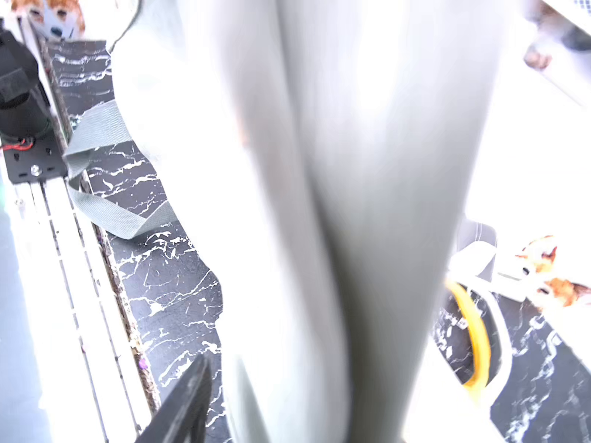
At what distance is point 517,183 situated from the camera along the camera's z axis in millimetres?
572

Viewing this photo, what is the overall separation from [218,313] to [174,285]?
0.075 metres

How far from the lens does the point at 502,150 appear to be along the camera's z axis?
57.3 cm

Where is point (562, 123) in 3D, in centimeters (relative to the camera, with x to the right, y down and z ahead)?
(47.2, -16.4, 50.1)

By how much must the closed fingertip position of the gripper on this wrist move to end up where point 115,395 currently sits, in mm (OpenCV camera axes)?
(-203, 140, 174)

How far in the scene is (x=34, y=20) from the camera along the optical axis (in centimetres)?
49.2

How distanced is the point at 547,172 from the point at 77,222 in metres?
0.837

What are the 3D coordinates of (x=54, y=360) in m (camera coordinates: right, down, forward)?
(-0.284, 0.153, 0.261)

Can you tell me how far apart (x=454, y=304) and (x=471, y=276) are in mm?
79

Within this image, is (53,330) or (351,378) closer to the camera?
(351,378)

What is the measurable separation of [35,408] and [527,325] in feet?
2.604

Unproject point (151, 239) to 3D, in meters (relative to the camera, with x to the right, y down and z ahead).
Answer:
(-0.224, 0.025, 0.361)

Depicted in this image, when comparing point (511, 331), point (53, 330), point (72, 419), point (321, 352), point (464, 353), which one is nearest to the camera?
point (321, 352)

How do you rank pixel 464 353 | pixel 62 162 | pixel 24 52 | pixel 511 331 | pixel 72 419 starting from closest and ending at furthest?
pixel 72 419 < pixel 24 52 < pixel 62 162 < pixel 464 353 < pixel 511 331

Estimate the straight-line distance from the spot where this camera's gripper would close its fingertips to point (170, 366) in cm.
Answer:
28.2

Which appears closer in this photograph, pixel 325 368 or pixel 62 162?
pixel 325 368

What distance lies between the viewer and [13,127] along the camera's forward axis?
0.333 meters

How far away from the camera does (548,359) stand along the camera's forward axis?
517 millimetres

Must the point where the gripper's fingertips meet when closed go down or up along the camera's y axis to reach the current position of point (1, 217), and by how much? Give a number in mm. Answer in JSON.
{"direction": "up", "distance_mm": 58}

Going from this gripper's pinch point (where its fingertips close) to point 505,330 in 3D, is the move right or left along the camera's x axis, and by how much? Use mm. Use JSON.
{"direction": "right", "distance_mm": 400}

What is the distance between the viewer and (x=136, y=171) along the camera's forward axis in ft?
1.334

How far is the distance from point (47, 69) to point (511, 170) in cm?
97.5

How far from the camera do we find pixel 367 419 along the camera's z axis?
6.4cm

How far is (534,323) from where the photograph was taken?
546 mm

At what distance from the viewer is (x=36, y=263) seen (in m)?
0.296

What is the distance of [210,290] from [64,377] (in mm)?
187

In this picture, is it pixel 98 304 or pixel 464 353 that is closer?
pixel 98 304
